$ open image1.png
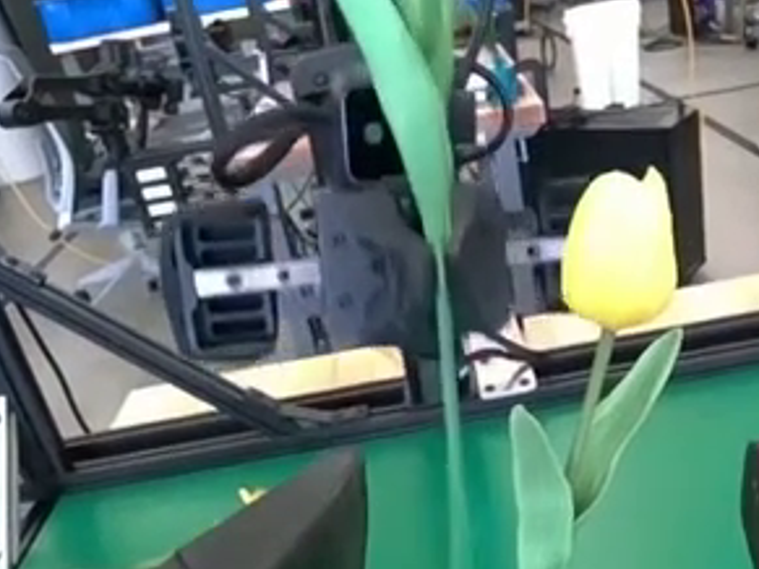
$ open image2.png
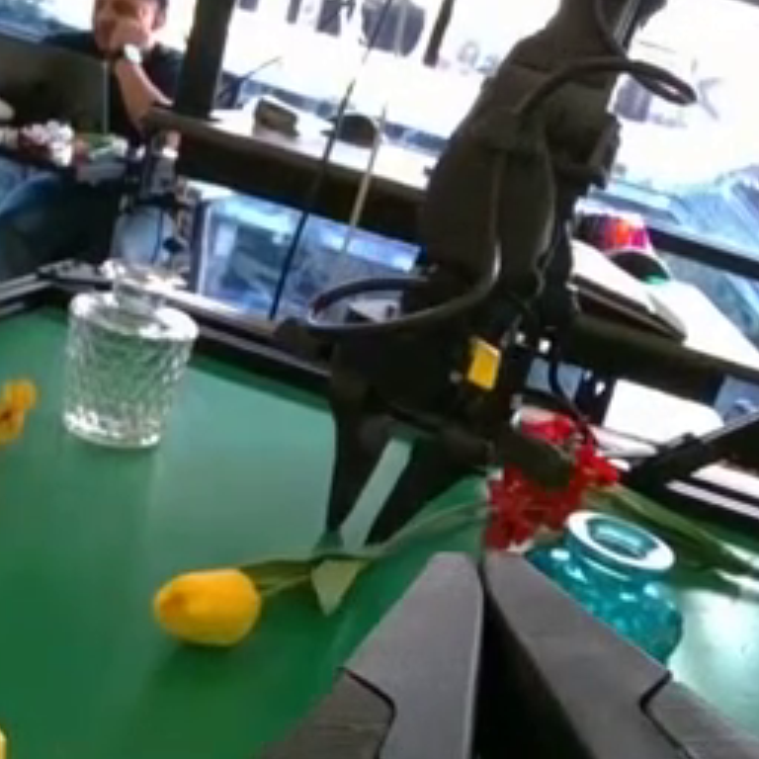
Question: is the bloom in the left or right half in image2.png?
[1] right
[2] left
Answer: 2

